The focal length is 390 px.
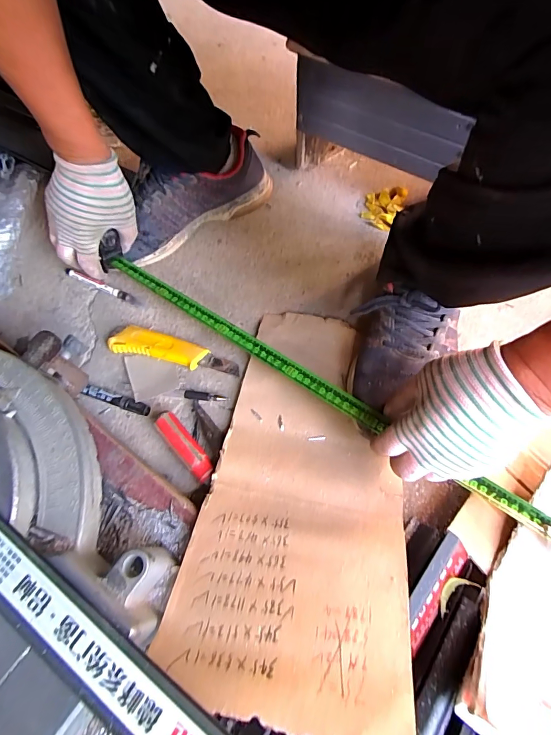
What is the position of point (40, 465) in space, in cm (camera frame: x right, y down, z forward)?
(-20.9, 8.7, 35.0)

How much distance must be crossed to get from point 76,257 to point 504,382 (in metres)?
0.485

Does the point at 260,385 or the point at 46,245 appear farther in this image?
the point at 46,245

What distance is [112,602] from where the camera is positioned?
0.932ft

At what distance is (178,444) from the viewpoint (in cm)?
41.1

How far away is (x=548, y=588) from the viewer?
344mm

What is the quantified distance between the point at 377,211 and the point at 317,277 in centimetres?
15.1

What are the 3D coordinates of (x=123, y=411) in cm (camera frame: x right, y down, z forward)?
(-17.9, 5.1, 46.1)

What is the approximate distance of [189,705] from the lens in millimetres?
248

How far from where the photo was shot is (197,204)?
0.551 metres

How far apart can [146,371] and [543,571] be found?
0.457 meters

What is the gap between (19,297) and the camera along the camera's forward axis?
555 mm

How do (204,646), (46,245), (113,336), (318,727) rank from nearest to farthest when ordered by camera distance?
1. (318,727)
2. (204,646)
3. (113,336)
4. (46,245)

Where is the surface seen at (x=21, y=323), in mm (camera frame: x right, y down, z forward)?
(-343, -60, 531)

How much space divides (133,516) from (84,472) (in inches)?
2.60

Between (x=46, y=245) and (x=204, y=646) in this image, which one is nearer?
(x=204, y=646)

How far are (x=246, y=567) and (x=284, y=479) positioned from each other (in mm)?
91

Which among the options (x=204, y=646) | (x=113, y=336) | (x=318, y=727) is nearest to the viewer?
(x=318, y=727)

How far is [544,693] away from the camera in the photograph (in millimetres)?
300

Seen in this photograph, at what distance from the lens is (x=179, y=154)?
496 mm

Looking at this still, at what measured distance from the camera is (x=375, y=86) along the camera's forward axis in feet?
1.536

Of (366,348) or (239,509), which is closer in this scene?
(239,509)

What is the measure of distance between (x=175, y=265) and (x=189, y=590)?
421mm
